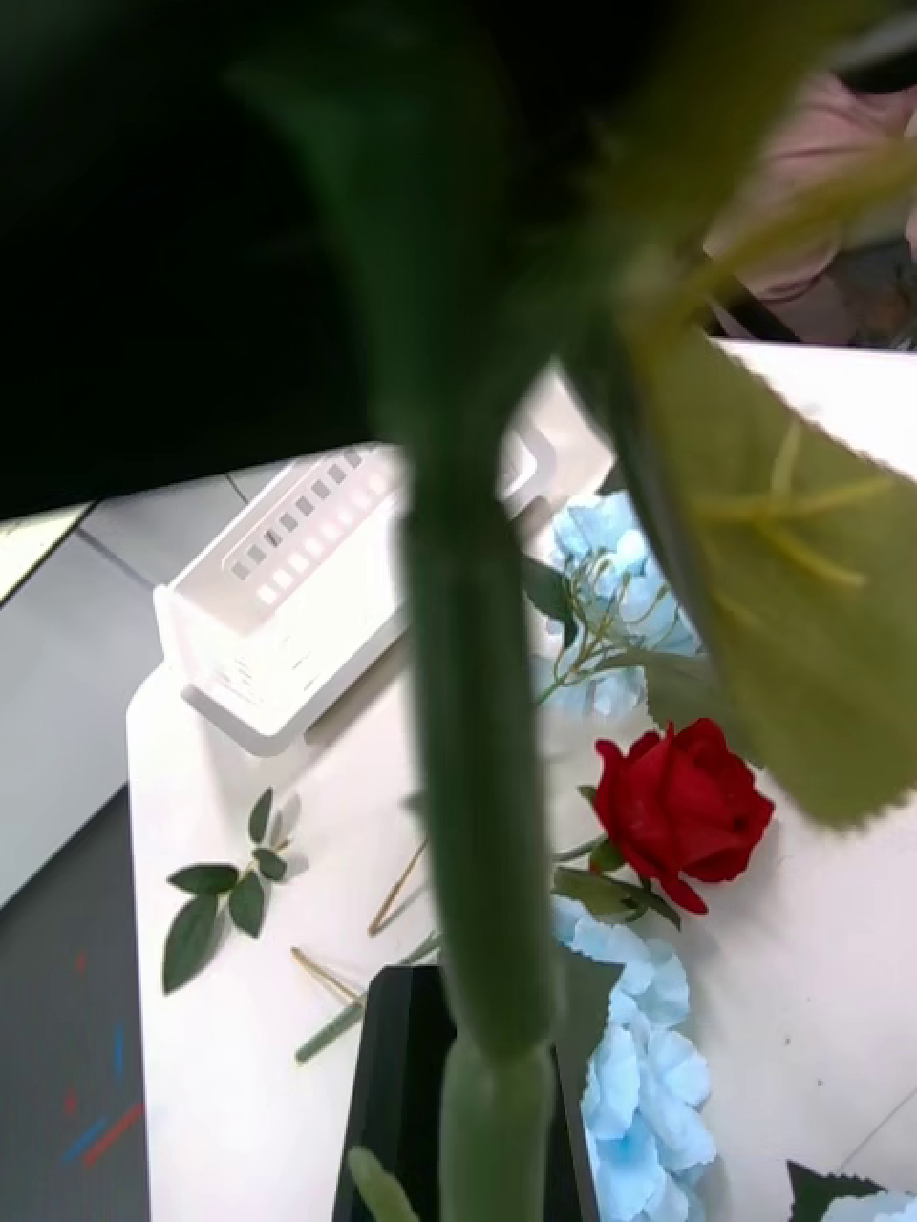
If something is placed just right of the dark leaf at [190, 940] in the picture, is it on the side of the dark leaf that faces the blue flower at [644, 1135]?

yes

If a sheet slid horizontally across the camera's lens and covered the dark leaf before the red rose at [692, 804], which side did it come in from, left or right?

left

Suppose the arm on whichever side of the frame is closer handles the red rose at [692, 804]. Is that the right-side arm?

yes

Which side of the photo, bottom or top, should a crop start from so that the red rose at [692, 804] disappears before the blue flower at [644, 1135]?

top

